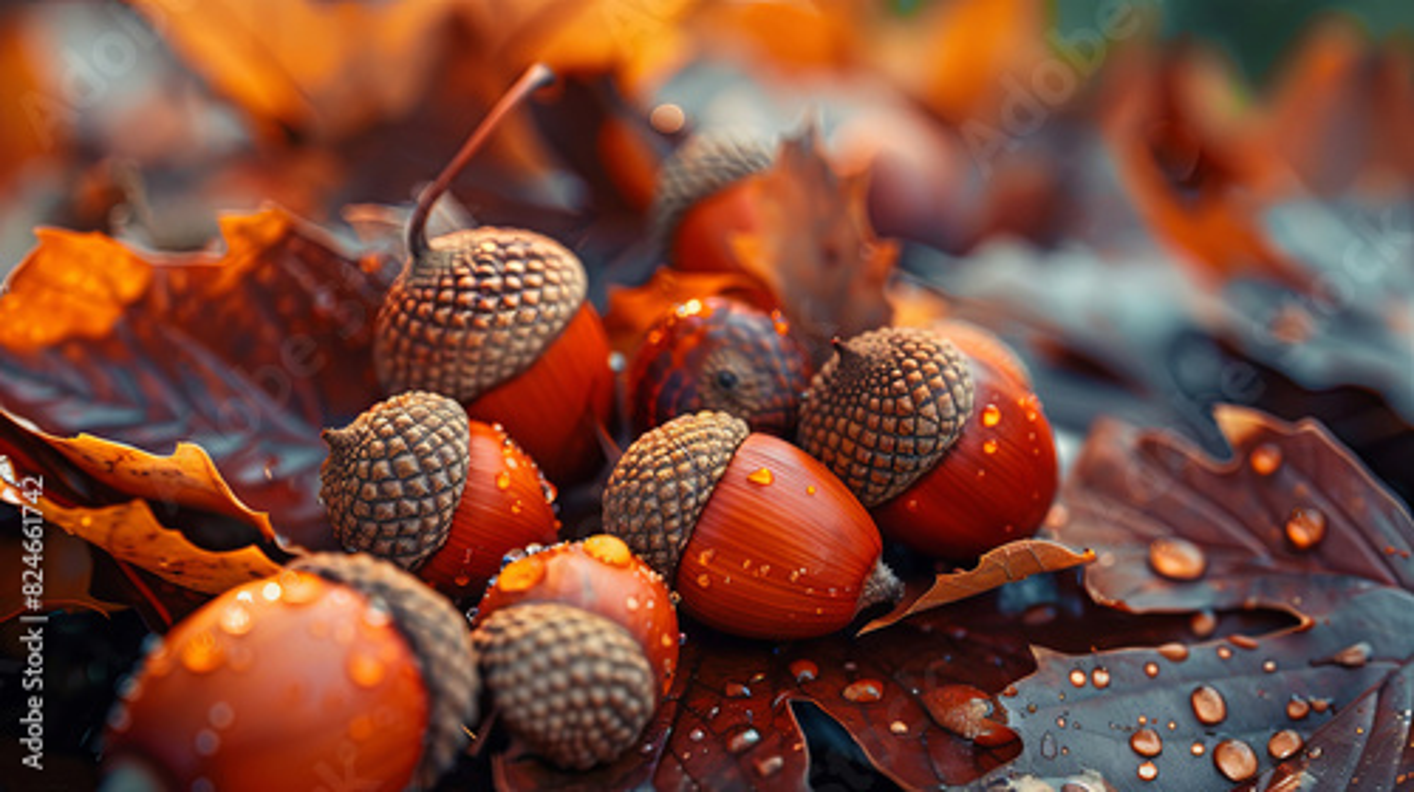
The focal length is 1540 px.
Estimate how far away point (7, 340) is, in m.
0.13
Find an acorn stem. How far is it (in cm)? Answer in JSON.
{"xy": [470, 151], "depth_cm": 12.9}
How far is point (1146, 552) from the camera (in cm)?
13.7
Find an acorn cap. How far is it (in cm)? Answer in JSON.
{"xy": [476, 312], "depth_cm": 13.0}
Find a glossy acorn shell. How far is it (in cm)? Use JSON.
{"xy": [748, 530], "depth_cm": 11.8}
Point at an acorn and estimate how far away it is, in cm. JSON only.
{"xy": [501, 326], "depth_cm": 13.0}
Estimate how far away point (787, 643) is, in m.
0.12
